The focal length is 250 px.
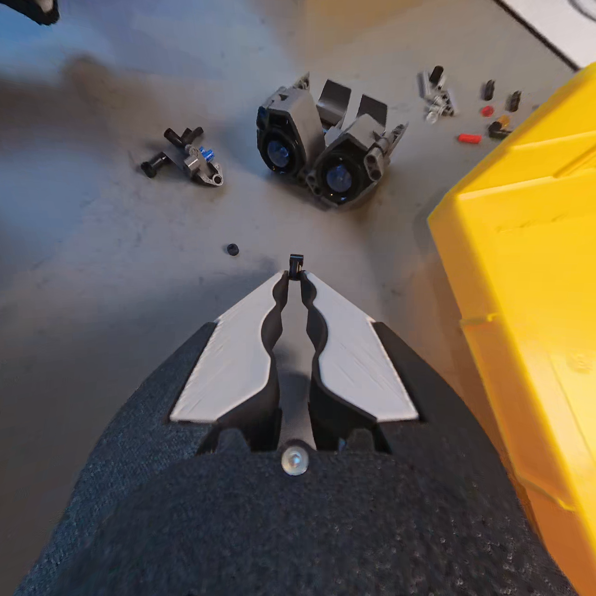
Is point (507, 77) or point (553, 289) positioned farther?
point (507, 77)

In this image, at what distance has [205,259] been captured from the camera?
17.2 cm

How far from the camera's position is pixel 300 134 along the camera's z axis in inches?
5.77

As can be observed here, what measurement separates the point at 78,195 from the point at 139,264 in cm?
7.4

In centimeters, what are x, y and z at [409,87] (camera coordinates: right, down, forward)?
(9.0, -17.0, 20.2)

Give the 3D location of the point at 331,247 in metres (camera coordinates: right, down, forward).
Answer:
(0.023, -0.035, 0.174)

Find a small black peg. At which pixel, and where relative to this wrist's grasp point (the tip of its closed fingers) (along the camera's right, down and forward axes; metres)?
(295,262), offset (-0.001, -0.007, -0.003)

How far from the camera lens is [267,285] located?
118mm

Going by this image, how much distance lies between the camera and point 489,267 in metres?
0.115

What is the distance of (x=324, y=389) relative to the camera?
71mm

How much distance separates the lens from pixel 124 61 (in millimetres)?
210

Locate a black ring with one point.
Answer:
[232, 249]

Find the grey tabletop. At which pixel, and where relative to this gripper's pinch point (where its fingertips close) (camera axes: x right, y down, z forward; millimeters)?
(97, 258), offset (-139, -13, 20)

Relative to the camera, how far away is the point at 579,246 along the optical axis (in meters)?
0.169

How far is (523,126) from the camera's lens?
0.093 meters

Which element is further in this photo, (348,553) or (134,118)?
(134,118)

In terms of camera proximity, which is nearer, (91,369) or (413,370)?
(413,370)

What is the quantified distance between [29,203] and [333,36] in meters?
0.276

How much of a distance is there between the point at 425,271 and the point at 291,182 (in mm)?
114

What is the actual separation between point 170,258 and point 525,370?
20.4 cm
